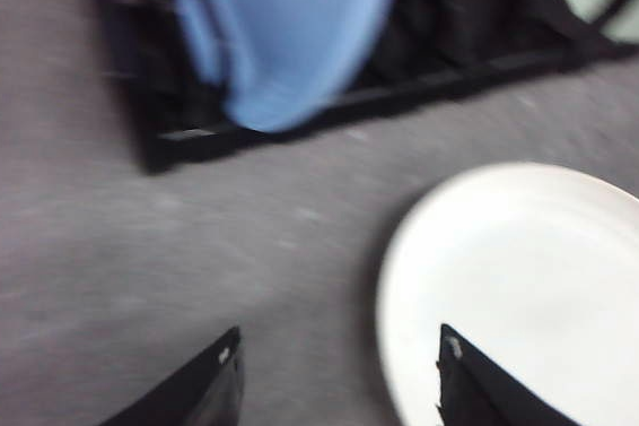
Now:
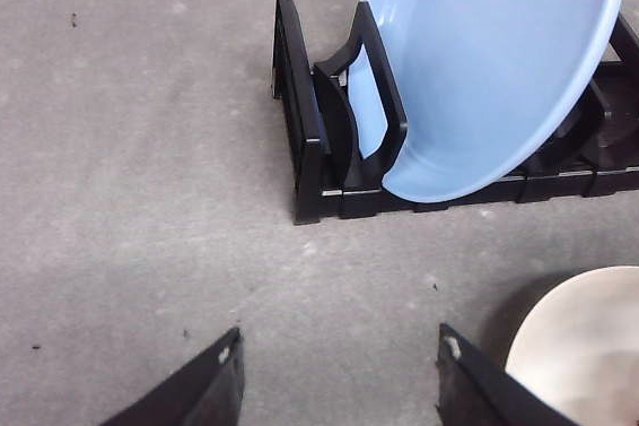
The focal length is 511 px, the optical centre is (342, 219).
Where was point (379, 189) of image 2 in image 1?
[227, 122]
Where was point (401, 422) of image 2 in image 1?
[285, 363]
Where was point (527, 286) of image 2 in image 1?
[406, 204]
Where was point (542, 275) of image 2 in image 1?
[418, 187]
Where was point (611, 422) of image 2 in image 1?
[493, 319]
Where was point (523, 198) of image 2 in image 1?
[388, 110]
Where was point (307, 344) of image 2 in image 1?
[175, 304]
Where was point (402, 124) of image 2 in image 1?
[231, 47]
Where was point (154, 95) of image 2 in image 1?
out of view
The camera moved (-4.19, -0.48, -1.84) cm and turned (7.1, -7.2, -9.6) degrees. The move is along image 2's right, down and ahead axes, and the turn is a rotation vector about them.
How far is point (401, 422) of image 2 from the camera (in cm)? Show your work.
Match in image 1: (285, 363)
Lens distortion: small
With the camera's turn undone = (285, 363) rotated by (-7.1, 7.2, 9.6) degrees = (319, 426)
Parallax in x = 319 - 401 = -82 px
Pixels from centre = 319 - 342 = -23 px
Depth = (focal length * move right - pixels from centre * move ahead) / parallax = (511 * (-4.19) - (-23) * (-1.84)) / (-82) = (-2141.09 - 42.32) / (-82) = -2183.41 / (-82) = 26.6 cm
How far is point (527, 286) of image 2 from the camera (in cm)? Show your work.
Match in image 1: (406, 204)
Lens distortion: small
With the camera's turn undone = (406, 204) rotated by (-7.1, 7.2, 9.6) degrees = (469, 284)
Parallax in x = 469 - 527 = -58 px
Pixels from centre = 469 - 342 = 127 px
Depth = (focal length * move right - pixels from centre * move ahead) / parallax = (511 * (-4.19) - 127 * (-1.84)) / (-58) = (-2141.09 - (-233.68)) / (-58) = -1907.41 / (-58) = 32.9 cm
